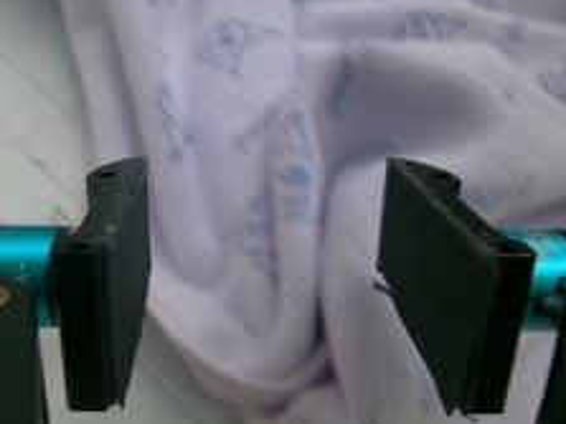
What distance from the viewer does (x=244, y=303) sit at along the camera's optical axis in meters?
0.122

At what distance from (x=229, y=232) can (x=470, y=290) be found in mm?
71

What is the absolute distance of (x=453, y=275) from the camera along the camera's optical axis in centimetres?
8.4

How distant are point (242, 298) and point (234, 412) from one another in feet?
0.088

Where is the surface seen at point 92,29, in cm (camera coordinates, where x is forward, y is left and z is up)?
(17.5, 6.4, 6.1)

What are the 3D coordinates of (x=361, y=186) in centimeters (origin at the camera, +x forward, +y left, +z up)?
(13.9, -1.9, 0.6)

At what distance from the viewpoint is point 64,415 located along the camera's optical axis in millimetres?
119

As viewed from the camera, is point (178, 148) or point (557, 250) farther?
point (178, 148)

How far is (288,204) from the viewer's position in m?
0.136

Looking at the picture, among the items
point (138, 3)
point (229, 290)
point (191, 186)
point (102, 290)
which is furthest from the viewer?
point (138, 3)

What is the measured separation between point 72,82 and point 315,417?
13.4cm

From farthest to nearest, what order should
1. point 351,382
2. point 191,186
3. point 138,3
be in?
point 138,3
point 191,186
point 351,382

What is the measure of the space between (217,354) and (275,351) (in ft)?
0.039

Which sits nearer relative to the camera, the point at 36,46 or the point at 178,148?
the point at 178,148

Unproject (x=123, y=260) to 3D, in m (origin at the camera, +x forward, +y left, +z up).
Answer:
(0.079, 0.024, -0.007)

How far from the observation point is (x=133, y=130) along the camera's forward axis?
16.3cm

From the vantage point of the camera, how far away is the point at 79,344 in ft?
0.234

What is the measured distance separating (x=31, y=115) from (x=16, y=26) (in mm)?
47

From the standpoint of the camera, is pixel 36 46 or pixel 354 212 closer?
pixel 354 212

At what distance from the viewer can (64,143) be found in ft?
0.533

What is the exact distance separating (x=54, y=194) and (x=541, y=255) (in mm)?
123

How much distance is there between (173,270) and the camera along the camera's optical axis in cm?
13.2

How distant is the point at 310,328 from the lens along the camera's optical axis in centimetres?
11.3
